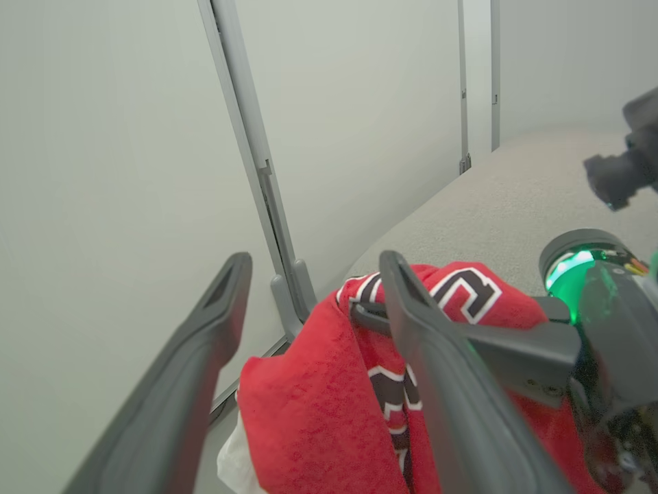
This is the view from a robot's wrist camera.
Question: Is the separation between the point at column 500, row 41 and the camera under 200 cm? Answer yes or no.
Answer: Yes.

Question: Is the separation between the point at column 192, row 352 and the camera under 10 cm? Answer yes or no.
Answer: Yes.

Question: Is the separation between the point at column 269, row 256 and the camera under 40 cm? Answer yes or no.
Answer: No.

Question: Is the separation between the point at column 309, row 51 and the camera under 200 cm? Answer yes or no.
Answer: Yes.

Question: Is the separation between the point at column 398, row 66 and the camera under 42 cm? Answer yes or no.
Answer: No.

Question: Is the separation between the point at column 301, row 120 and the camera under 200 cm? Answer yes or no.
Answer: Yes.

